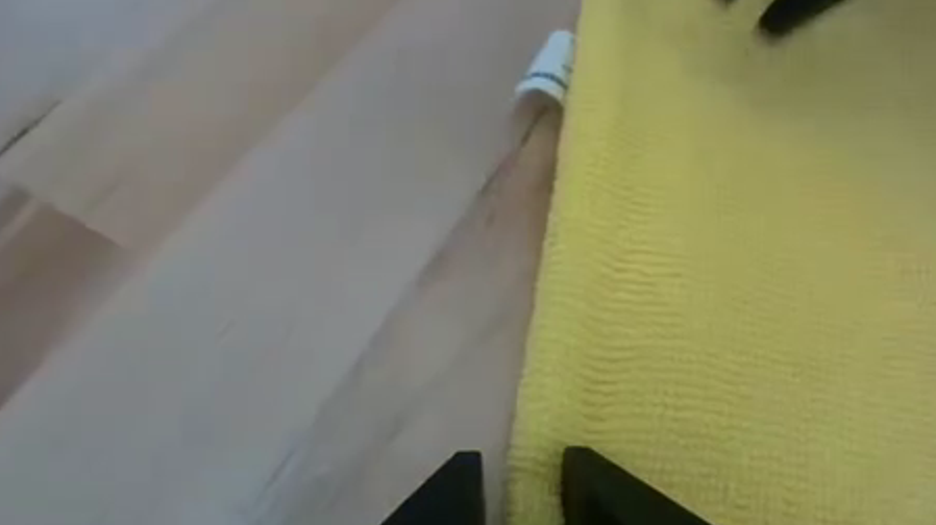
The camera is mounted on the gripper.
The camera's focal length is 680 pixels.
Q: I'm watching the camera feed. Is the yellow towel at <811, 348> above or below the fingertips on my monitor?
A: The yellow towel at <811, 348> appears above the fingertips in the photo.
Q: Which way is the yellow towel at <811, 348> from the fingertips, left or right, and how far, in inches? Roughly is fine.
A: About 2 in to the right, I think.
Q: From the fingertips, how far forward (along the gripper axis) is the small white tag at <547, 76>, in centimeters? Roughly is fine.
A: 5 cm in the pointing direction.
